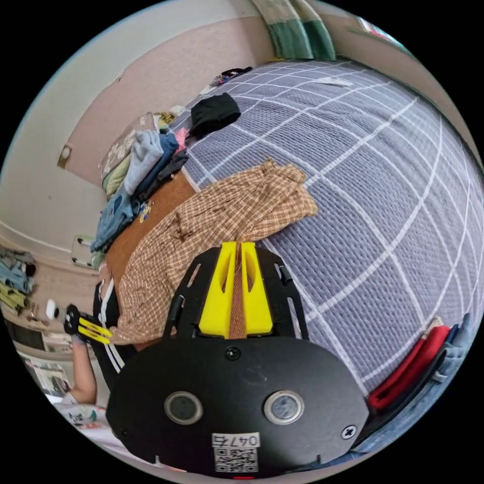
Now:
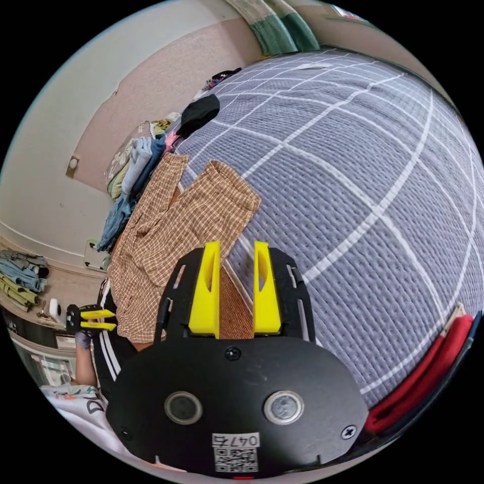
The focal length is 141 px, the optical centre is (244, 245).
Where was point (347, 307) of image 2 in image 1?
[362, 319]
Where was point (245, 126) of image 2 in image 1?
[276, 143]
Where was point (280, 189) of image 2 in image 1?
[320, 224]
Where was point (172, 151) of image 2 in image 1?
[185, 152]
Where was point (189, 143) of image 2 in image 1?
[208, 147]
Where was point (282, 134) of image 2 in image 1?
[318, 164]
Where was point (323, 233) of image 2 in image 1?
[351, 266]
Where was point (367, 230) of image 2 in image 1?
[380, 264]
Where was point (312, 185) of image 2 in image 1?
[346, 224]
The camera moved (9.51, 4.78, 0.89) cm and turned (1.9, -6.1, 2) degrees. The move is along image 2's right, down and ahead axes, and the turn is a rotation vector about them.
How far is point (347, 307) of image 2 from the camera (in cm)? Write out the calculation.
In image 1: (362, 319)
Lens distortion: too large to triangulate
Depth by eye: about 13.0 cm
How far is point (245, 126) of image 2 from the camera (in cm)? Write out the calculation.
In image 1: (276, 143)
Lens distortion: too large to triangulate
Depth by eye: about 27.0 cm
